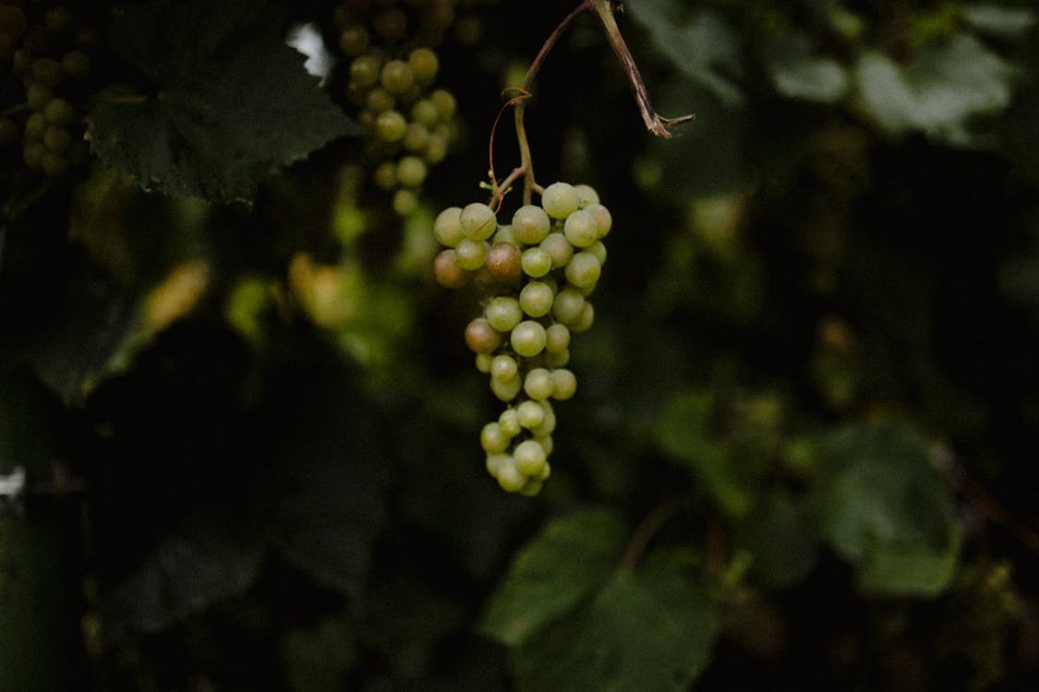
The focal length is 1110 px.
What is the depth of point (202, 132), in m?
0.489
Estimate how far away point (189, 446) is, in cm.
64.7
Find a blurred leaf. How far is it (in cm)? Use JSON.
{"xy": [886, 508], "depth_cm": 76.9}
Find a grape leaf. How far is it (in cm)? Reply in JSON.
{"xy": [936, 89], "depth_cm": 69.8}
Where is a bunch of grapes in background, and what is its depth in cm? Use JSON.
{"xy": [526, 314], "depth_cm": 47.4}
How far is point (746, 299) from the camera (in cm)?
99.7
